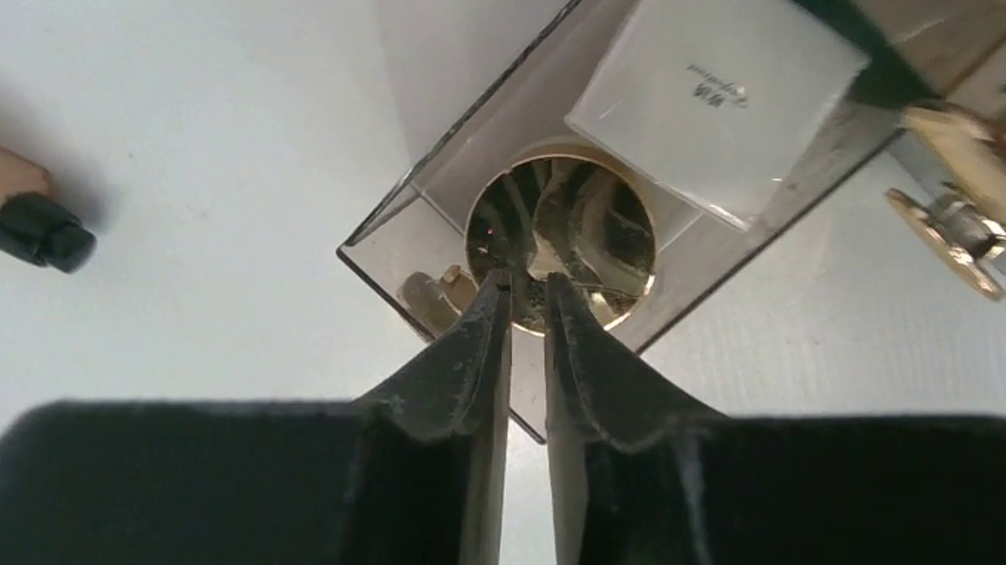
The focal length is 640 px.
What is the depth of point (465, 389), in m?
0.082
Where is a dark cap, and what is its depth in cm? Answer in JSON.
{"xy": [39, 232], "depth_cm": 23.1}
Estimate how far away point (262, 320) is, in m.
0.253
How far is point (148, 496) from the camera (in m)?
0.031
